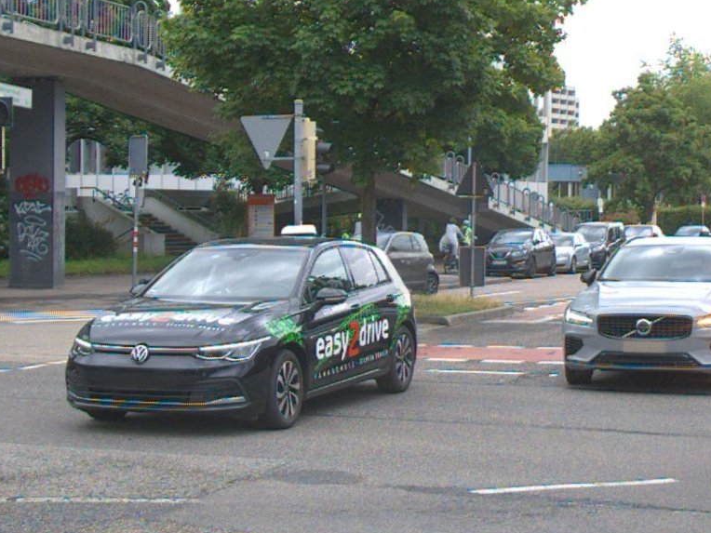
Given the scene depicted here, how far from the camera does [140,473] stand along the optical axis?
9774mm

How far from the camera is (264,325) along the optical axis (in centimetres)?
1188

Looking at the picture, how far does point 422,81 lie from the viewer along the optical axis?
24700mm

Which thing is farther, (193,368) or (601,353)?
(601,353)

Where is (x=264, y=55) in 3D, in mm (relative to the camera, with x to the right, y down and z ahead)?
(-1454, -3219, 24126)

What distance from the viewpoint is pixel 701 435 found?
452 inches

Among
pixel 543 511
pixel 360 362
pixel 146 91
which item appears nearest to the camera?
pixel 543 511

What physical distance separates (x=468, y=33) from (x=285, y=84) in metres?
3.09

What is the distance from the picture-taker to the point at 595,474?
978cm

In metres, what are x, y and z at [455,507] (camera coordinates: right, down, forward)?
(0.57, 1.30, 8.57)

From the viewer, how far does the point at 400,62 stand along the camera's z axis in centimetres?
2451

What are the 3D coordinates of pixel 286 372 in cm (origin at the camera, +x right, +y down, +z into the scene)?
(-53, 78, 1176)

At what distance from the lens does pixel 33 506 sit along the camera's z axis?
8495 millimetres

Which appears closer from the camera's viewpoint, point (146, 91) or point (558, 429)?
point (558, 429)

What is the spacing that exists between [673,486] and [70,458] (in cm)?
408

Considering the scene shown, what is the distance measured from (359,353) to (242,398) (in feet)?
5.79

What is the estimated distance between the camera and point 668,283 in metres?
15.2

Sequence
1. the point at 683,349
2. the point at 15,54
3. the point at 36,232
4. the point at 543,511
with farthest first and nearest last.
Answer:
the point at 36,232 > the point at 15,54 > the point at 683,349 > the point at 543,511

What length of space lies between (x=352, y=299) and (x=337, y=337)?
337 millimetres

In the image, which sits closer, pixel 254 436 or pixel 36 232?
pixel 254 436

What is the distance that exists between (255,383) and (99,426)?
4.47ft

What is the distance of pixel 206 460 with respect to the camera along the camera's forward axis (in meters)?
10.3

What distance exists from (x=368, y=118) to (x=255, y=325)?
14.5 meters
